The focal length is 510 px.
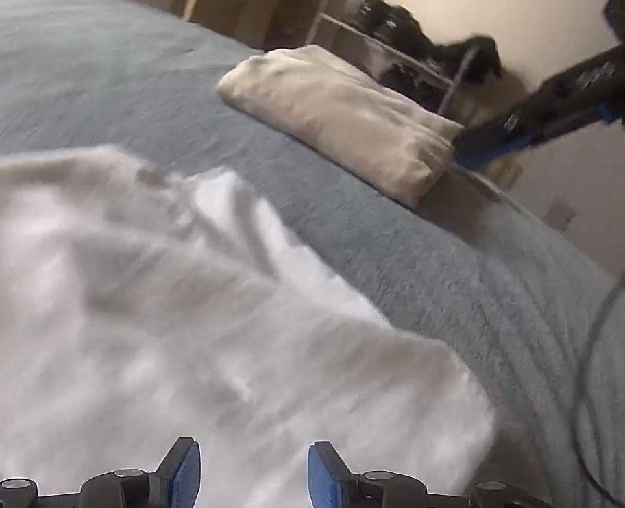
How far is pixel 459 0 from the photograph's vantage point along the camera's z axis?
54.30 inches

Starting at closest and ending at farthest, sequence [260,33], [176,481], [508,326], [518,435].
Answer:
[176,481], [518,435], [508,326], [260,33]

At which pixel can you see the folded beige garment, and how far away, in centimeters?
(341, 114), 45.7 centimeters

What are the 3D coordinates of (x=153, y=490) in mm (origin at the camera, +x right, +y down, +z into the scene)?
(-30, 45, 88)

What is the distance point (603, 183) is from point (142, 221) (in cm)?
153.9

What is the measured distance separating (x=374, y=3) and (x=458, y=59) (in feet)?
0.87

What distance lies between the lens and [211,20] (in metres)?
1.38

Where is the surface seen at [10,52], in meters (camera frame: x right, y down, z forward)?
(-0.298, -0.221, 0.441)

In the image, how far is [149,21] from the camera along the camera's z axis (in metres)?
0.70

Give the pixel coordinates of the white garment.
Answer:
(142, 319)

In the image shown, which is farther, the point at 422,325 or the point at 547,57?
the point at 547,57

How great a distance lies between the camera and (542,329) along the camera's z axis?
15.43 inches

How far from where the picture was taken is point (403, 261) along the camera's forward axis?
14.85 inches

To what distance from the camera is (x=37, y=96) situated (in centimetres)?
38.1

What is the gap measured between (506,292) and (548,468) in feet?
0.56

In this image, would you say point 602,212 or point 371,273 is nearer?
point 371,273

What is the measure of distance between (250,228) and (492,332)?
0.611 feet

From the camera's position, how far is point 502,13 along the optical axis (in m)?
1.35

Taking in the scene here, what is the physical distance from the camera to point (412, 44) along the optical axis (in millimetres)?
1318
